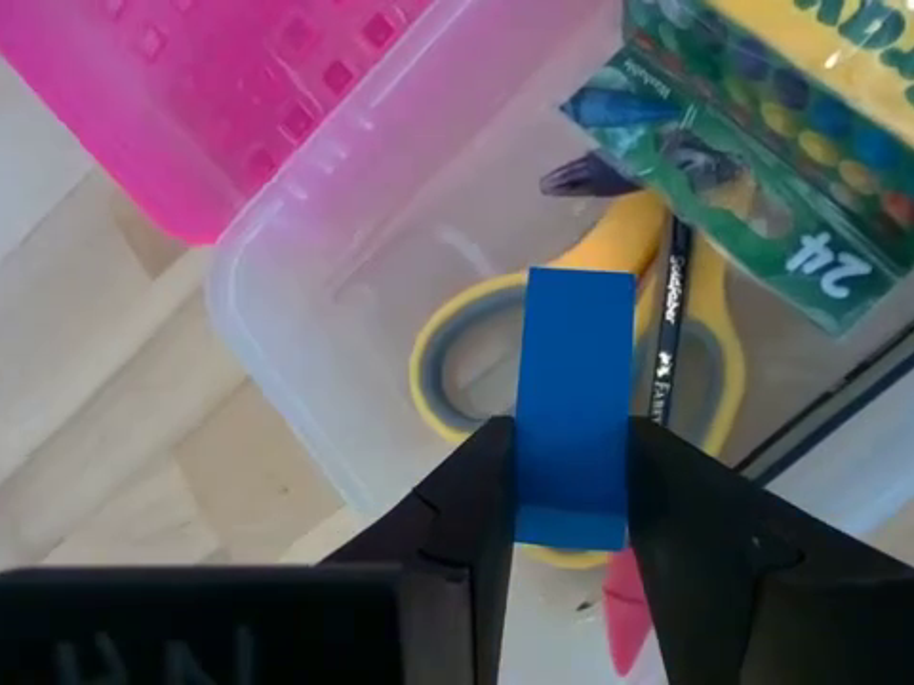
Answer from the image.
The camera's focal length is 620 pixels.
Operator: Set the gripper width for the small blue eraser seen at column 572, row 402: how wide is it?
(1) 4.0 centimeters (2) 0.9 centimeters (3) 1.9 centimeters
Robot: 3
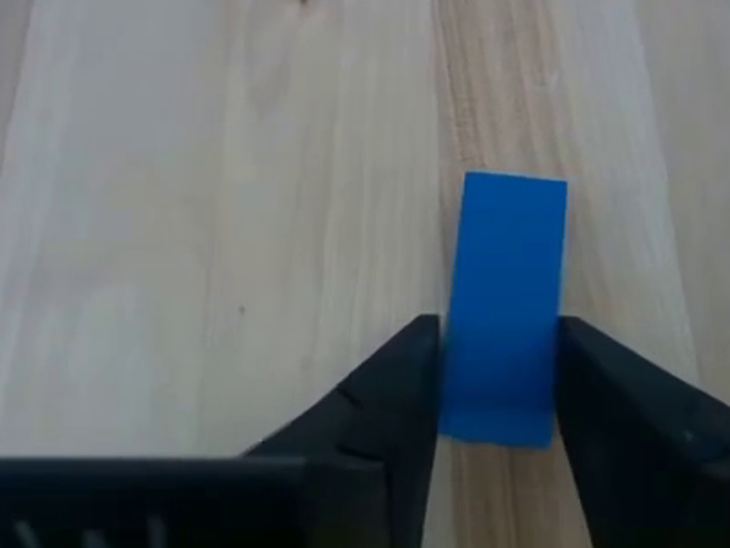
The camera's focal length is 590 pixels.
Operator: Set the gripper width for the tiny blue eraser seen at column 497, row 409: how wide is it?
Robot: 1.9 centimeters.
